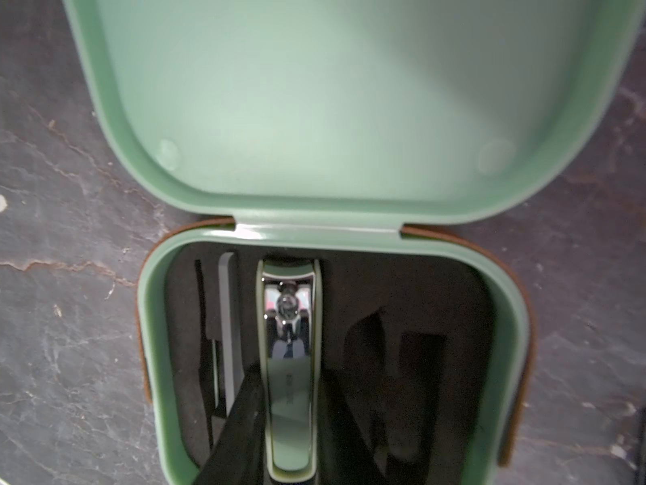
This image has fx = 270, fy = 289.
**Question:** What's the depth of the green lever at column 289, row 327 in this frame (centimetres)?
**Answer:** about 7.8 centimetres

**Question:** Depth reading at the point at column 521, row 411 (centimetres)?
**Answer:** about 9.1 centimetres

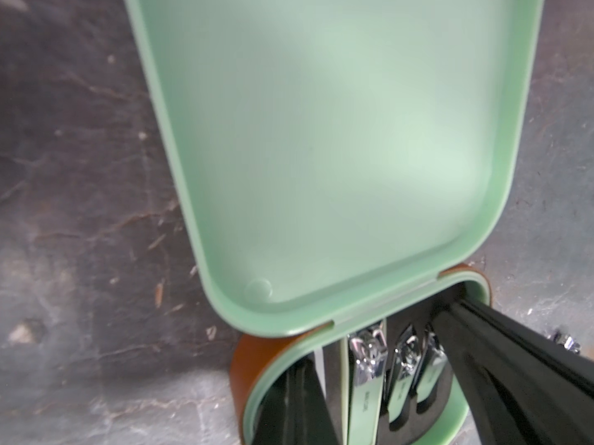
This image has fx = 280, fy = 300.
**Question:** What's the depth of the point at column 530, row 373 in this frame (centimetres)?
**Answer:** about 8.9 centimetres

**Question:** Depth reading at the point at column 588, row 78 (centimetres)?
**Answer:** about 13.1 centimetres

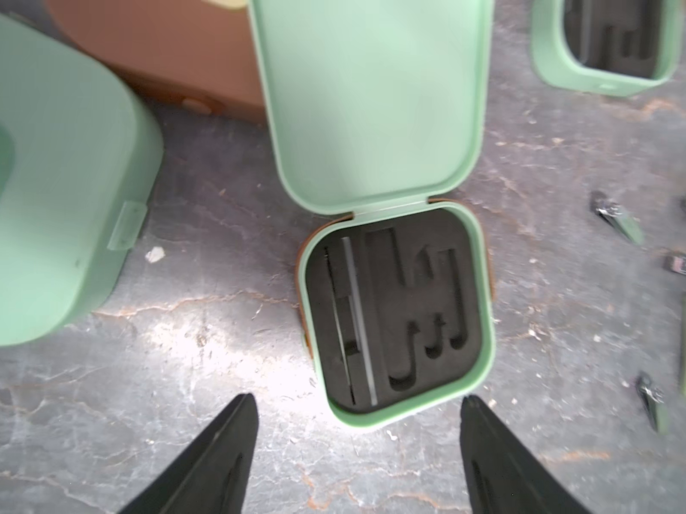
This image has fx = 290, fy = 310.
**Question:** What's the depth of the closed mint case at column 38, row 178 in this frame (centimetres)?
**Answer:** about 10.8 centimetres

**Question:** Depth reading at the point at column 290, row 468 (centimetres)?
**Answer:** about 17.0 centimetres

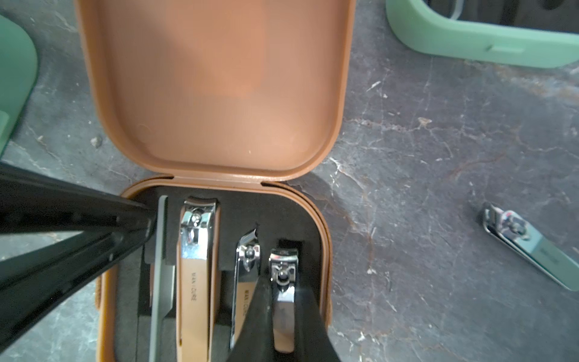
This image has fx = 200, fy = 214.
**Question:** What's the depth of the small clipper at column 283, row 259 in this frame (centimetres)?
**Answer:** about 9.5 centimetres

**Question:** Depth reading at the point at column 281, row 60 (centimetres)?
**Answer:** about 10.7 centimetres

